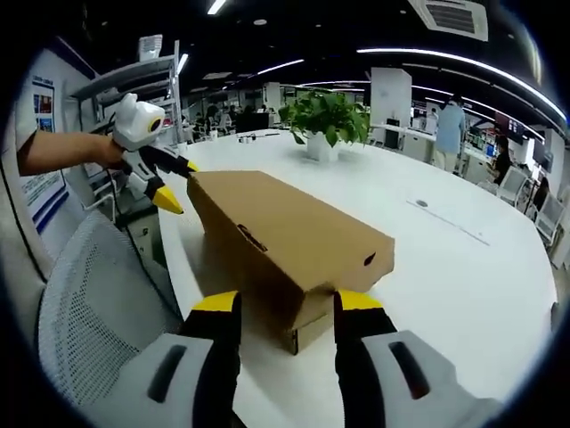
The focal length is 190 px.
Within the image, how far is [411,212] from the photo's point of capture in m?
0.404

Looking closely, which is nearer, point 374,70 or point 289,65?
point 374,70

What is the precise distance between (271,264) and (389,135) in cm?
503.2

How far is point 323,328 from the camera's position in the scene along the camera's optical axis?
194 mm

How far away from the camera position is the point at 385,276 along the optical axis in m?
0.252

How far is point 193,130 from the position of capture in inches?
182.55

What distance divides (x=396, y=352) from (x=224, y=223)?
16.4 cm

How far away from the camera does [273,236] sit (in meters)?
0.146

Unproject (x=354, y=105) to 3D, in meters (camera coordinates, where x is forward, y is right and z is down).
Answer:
(0.617, 0.266, -0.410)

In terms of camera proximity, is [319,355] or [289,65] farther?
[289,65]

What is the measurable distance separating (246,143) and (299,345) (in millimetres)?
1190

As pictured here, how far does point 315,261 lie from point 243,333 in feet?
0.495

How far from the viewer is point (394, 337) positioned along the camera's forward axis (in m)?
0.053

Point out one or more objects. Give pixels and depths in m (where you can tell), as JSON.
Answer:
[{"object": "potted plant", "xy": [324, 120], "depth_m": 0.615}, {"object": "box", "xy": [293, 231], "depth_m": 0.158}, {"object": "grey mesh chair", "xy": [89, 304]}]

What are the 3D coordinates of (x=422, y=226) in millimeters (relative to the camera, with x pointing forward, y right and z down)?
(353, 319, 36)

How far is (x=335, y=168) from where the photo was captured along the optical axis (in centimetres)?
67.4

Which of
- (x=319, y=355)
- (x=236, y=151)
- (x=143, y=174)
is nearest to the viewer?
(x=319, y=355)

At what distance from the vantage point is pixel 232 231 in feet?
0.514
